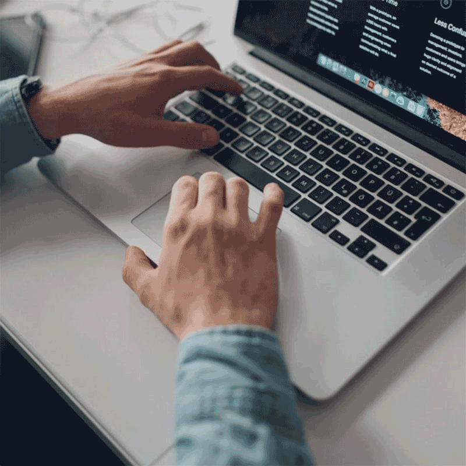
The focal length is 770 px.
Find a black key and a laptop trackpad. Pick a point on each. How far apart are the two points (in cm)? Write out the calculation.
Black key: pixel (253, 173), depth: about 67.0 cm
Laptop trackpad: pixel (159, 216), depth: about 65.2 cm
Offset in the image plane: about 8.9 cm
Depth offset = 67.0 - 65.2 = 1.8 cm
Straight-line distance = sqrt(offset in the image plane^2 + depth offset^2) = sqrt(8.9^2 + 1.8^2) = 9.1 cm
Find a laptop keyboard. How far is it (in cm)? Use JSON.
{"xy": [320, 166], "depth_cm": 66.5}
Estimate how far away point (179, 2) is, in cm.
87.0
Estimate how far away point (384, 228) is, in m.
0.623
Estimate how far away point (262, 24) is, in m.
0.753
